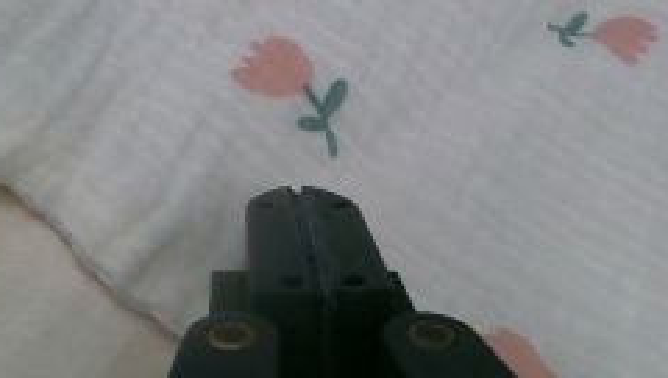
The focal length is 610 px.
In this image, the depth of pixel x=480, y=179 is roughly 14.1 cm.
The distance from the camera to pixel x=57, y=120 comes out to 11.2 cm.
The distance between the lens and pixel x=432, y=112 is 14.5 cm.
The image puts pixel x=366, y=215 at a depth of 12.8 cm.
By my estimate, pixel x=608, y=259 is 14.2 cm from the camera.
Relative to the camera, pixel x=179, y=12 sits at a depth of 13.2 cm.
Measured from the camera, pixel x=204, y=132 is 12.3 cm away.
